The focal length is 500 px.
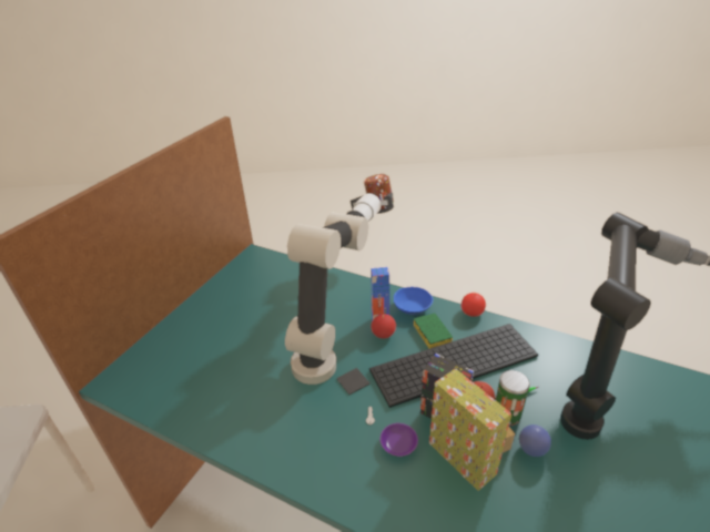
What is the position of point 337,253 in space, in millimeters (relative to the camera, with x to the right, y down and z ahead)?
(-41, -30, 1194)

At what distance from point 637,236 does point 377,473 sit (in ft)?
2.63

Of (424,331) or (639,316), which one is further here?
(424,331)

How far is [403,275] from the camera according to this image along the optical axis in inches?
109.91

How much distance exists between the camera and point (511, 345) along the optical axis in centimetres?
135.4

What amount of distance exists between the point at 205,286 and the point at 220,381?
16.56 inches

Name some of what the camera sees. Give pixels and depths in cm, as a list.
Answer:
- ball (535,440): 107.1 cm
- tile (353,381): 128.6 cm
- box (468,428): 98.2 cm
- bowl (413,299): 153.5 cm

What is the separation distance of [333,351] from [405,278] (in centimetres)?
147.9

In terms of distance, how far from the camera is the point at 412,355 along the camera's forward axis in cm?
134.1

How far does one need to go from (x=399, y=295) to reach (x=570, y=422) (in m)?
0.59

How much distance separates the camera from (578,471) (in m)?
1.07

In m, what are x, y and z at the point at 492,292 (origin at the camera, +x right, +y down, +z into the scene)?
(0.724, 0.138, 2.652)

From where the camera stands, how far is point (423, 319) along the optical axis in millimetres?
1431

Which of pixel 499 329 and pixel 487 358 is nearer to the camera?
pixel 487 358

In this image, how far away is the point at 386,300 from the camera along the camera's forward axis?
1400 millimetres

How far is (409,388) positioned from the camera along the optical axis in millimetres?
1248

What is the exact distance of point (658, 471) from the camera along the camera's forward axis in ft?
3.51

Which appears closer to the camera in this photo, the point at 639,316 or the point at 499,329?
the point at 639,316
